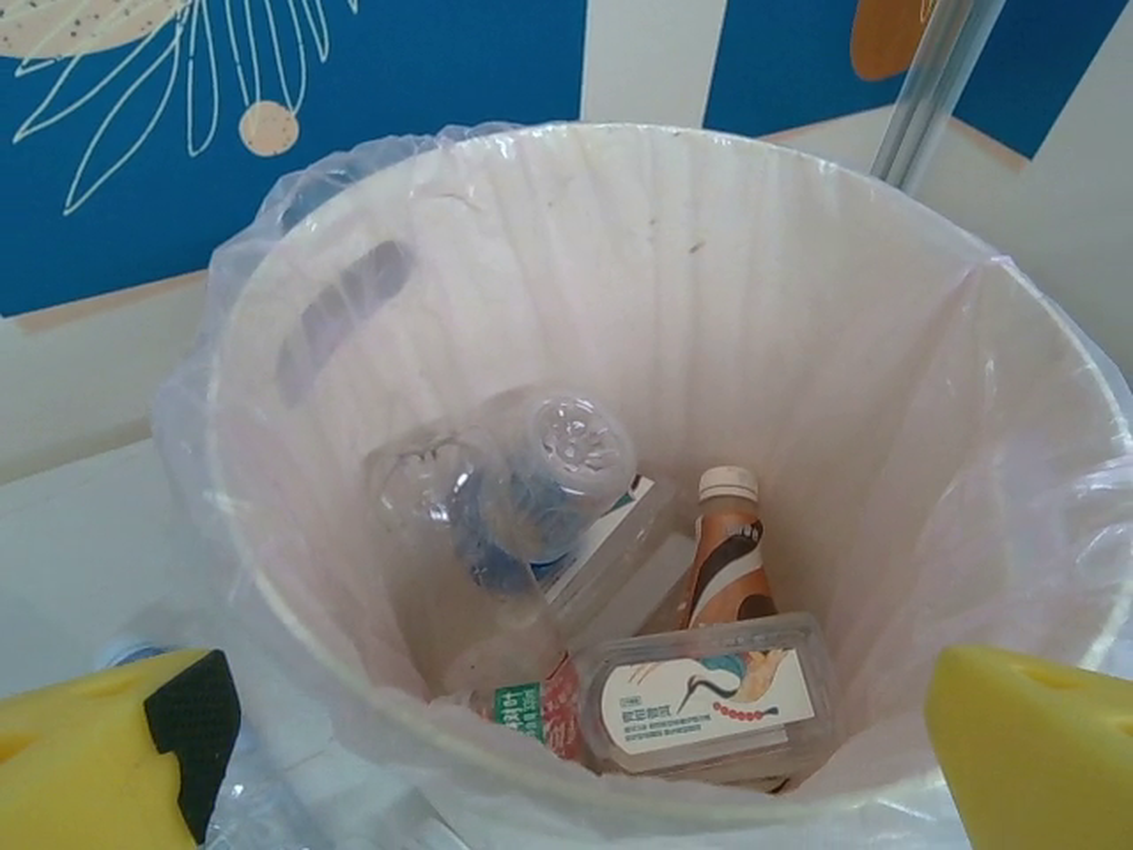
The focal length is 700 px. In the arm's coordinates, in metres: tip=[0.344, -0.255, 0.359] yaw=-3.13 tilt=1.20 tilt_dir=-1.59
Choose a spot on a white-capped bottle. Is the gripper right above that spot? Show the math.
White-capped bottle: at (724, 551)
Going straight down, the gripper lands at: (563, 782)
Error right in the picture: about 0.091 m
Error up in the picture: about 0.158 m
Picture right, in the arm's axes = (cos(yaw), sin(yaw)) = (cos(-3.13), sin(-3.13)) = (-1.000, -0.012)
Picture up, in the arm's axes = (-sin(yaw), cos(yaw)) = (0.012, -1.000)
Move = error right * picture right + error up * picture up = 0.091 * (-1.000, -0.012) + 0.158 * (0.012, -1.000) = (-0.089, -0.159) m
Goal = tip + move = (0.344, -0.255) + (-0.089, -0.159) = (0.255, -0.414) m
Length of the move = sqrt((-0.089)^2 + (-0.159)^2) = 0.182 m
Lined up (within 0.02 m)? 0.182 >= 0.02, so no
